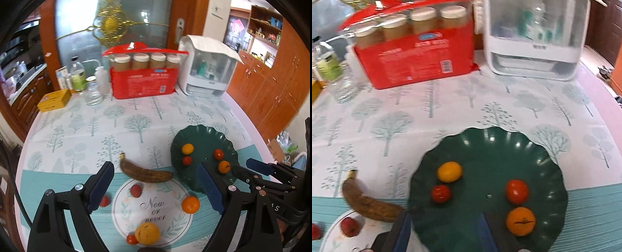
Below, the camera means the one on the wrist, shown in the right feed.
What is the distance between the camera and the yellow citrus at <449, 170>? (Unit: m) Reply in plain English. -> The yellow citrus at <449, 170> sits 0.292 m from the camera.
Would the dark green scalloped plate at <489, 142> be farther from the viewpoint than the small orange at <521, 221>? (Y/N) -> Y
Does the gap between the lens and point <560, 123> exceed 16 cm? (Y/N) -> Y
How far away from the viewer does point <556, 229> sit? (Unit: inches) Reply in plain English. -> Point <556, 229> appears at a camera distance of 8.9 in.
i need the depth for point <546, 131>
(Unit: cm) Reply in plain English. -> In this image, the depth of point <546, 131> is roughly 38.0 cm.
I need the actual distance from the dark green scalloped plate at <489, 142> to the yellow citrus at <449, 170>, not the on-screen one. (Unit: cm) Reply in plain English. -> As the crow flies, the dark green scalloped plate at <489, 142> to the yellow citrus at <449, 170> is 9.1 cm.
